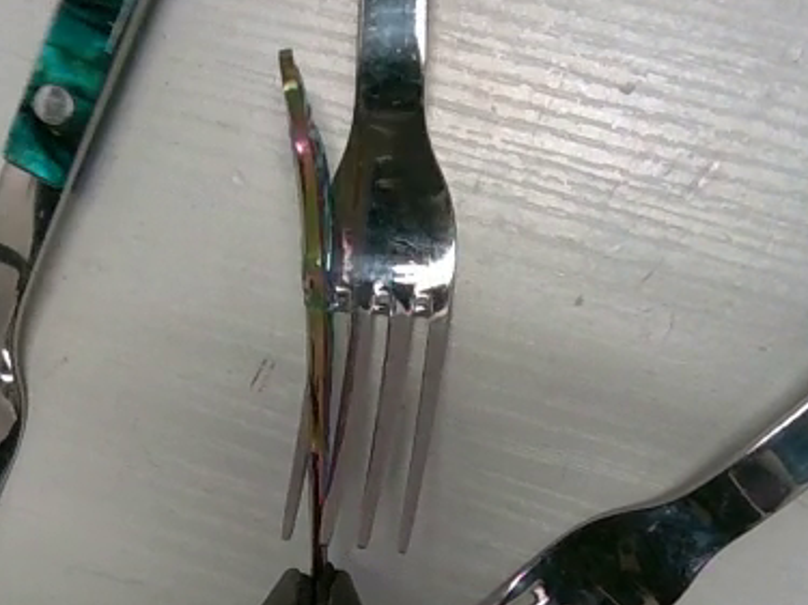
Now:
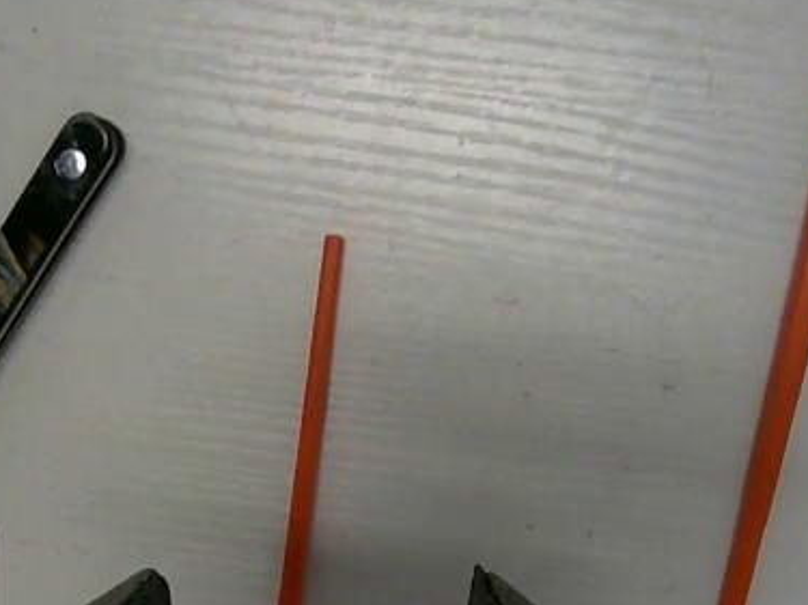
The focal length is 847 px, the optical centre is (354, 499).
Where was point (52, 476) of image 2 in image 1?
out of view
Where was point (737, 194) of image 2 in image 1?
out of view
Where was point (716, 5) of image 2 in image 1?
out of view
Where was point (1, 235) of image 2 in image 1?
out of view
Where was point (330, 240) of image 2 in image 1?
out of view
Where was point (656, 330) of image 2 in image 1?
out of view
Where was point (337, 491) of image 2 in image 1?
out of view
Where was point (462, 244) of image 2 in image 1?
out of view
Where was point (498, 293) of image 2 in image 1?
out of view
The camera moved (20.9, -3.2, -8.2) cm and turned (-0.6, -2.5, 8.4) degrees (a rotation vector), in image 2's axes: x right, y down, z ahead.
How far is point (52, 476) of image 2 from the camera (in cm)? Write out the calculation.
In image 1: out of view, so can't triangulate
Estimated depth ≈ 21.4 cm
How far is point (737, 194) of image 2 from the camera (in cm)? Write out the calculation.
In image 1: out of view, so can't triangulate
Estimated depth ≈ 17.7 cm
